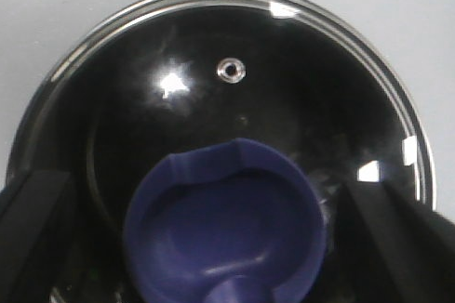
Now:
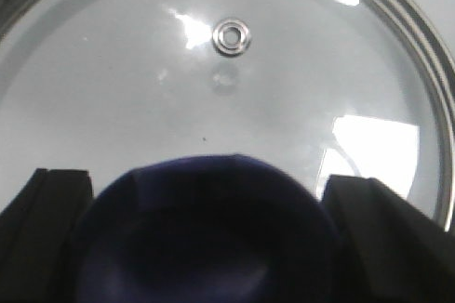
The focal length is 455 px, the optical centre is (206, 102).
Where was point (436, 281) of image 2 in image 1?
on the gripper
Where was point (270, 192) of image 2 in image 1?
on the gripper
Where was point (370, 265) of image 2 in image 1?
on the gripper
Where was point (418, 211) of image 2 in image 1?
on the gripper
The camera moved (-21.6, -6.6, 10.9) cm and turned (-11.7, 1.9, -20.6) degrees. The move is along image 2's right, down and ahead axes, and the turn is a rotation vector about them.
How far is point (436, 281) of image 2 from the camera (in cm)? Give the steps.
Same point in image 1: it moves with the camera, so can't triangulate
Depth ≈ 7.7 cm
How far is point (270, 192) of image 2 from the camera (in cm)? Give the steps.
Same point in image 1: it moves with the camera, so can't triangulate
Depth ≈ 8.5 cm
